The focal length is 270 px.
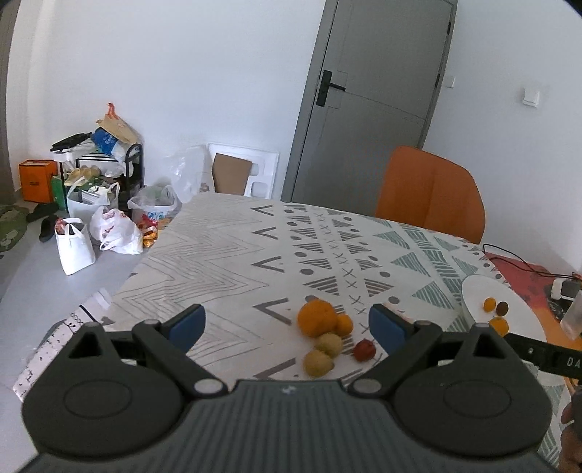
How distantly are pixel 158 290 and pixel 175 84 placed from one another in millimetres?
1613

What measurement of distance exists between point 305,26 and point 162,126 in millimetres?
1103

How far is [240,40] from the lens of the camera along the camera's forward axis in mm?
1266

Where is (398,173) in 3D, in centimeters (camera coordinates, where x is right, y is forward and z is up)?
(33.8, 76.9, 21.5)

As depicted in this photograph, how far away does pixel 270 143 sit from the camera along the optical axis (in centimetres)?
163.9

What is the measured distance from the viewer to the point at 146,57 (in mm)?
1245

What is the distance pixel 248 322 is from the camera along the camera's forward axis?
0.282m

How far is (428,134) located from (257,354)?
187.8 centimetres

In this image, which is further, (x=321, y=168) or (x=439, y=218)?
(x=321, y=168)

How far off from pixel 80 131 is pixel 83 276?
112.9 cm

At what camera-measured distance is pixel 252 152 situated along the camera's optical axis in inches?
64.68

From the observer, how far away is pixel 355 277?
1.259 feet

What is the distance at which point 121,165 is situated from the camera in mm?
1408

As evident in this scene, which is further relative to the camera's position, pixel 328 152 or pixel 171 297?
pixel 328 152

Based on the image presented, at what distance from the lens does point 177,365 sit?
6.7cm

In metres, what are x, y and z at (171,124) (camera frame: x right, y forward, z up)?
(-0.766, 1.515, 0.772)

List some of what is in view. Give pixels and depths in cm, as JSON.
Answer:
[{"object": "small red fruit", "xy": [364, 350], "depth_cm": 26.5}, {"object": "cluttered rack", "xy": [108, 162], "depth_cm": 140.6}, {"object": "grey door", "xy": [375, 98], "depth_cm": 149.1}]

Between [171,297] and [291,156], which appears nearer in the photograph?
[171,297]
